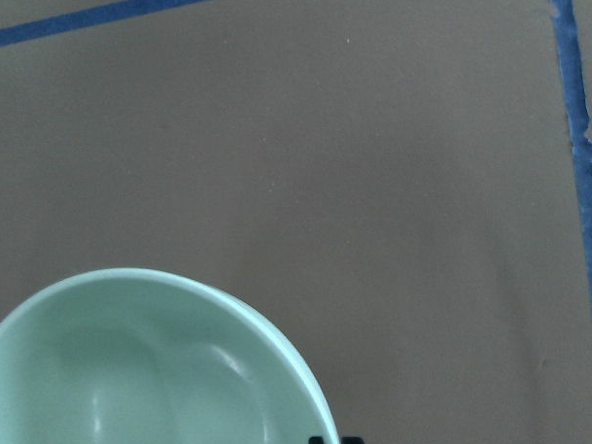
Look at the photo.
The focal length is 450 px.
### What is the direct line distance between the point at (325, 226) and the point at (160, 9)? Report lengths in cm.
approximately 14.7 cm

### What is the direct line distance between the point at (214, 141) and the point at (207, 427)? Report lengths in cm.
approximately 13.8 cm

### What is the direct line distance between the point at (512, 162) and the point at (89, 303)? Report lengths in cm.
approximately 19.6 cm

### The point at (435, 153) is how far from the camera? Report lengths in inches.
approximately 8.5 in

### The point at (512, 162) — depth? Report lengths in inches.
approximately 8.2 in

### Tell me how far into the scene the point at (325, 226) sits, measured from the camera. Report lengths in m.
approximately 0.225 m

